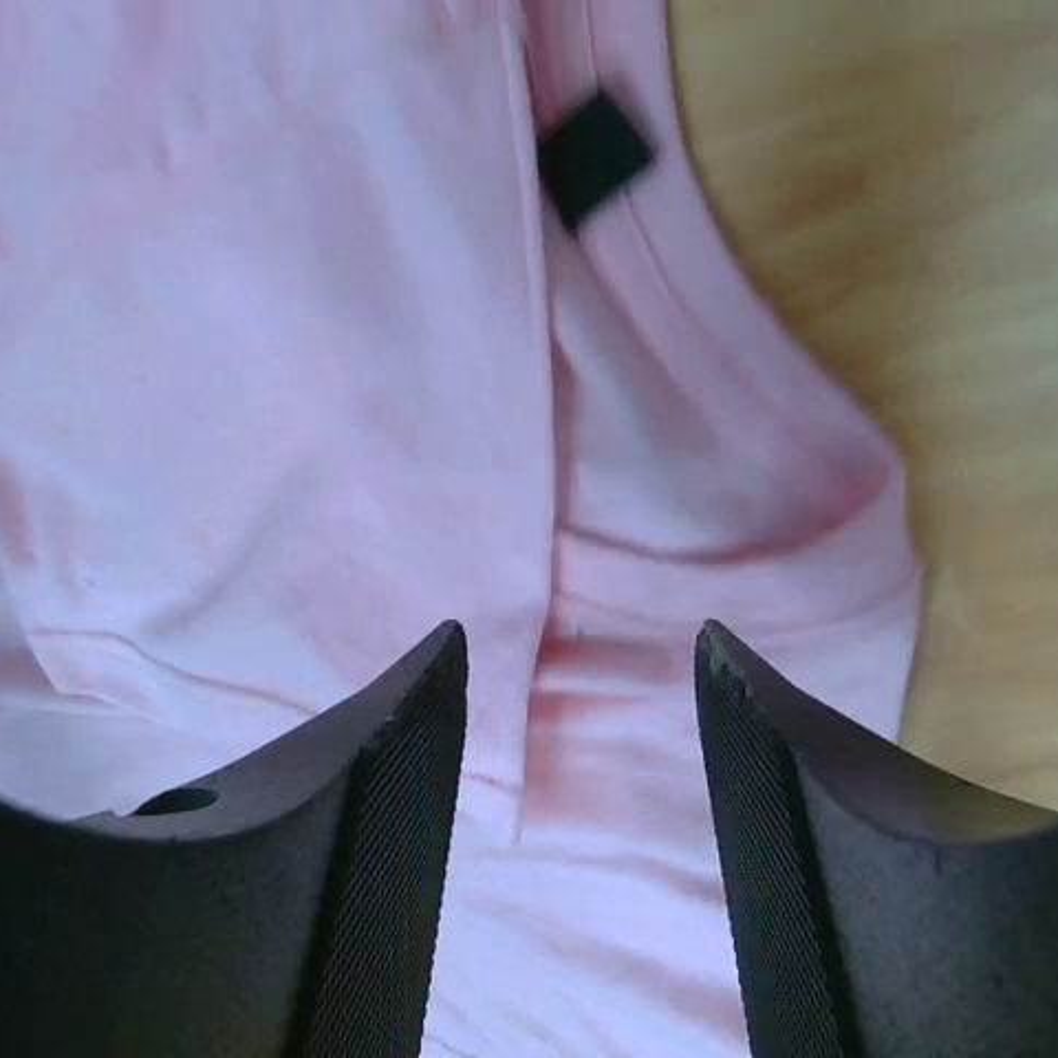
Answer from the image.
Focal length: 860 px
1. Of the pink t-shirt and the black label, which sits deeper in the scene? Return JSON.
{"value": "pink t-shirt"}
2. How much jaw opening does the black label require, in centimetres? Return JSON.
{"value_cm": 2}
3. Could you work out the distance between the black label seen at column 594, row 150 and the pink t-shirt seen at column 223, row 331, in centimetres? Return JSON.
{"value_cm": 10}
